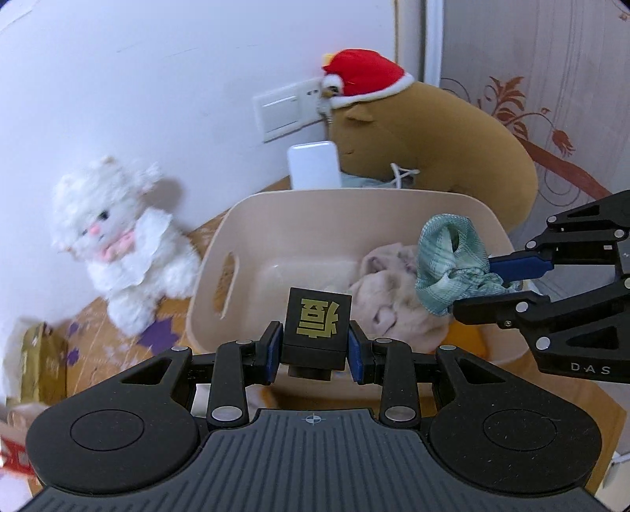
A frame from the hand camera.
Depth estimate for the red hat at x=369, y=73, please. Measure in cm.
41 centimeters.
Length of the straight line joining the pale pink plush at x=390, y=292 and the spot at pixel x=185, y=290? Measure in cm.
Somewhere around 26 centimeters.
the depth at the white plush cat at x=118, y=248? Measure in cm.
Approximately 29 centimeters.
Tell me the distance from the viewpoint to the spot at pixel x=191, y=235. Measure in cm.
Approximately 48 centimeters.
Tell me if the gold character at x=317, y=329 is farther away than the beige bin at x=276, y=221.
No.
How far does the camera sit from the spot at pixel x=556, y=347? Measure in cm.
It's about 8 centimeters away.
